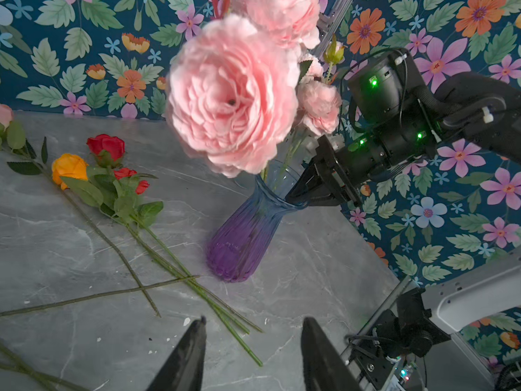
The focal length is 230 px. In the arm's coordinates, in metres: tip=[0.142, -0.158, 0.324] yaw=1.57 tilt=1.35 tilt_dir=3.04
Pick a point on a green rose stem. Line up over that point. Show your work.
Green rose stem: at (45, 383)
Spot straight below the gripper: below the image
Gap right in the image ≈ -0.120 m
Gap up in the image ≈ 0.040 m
Image right, in the arm's axes = (cos(yaw), sin(yaw)) = (cos(1.57), sin(1.57)) = (0.001, 1.000)
Image up, in the arm's axes = (-sin(yaw), cos(yaw)) = (-1.000, 0.001)
Move = gap right × image right + gap up × image up = -0.120 × (0.001, 1.000) + 0.040 × (-1.000, 0.001) = (-0.040, -0.120) m
New position = tip + move = (0.142, -0.158) + (-0.040, -0.120) = (0.102, -0.278) m
Distance to move = √((-0.040)² + (-0.120)²) = 0.126 m
Lined up to begin with (within 0.02 m)? 0.126 ≥ 0.02, so no
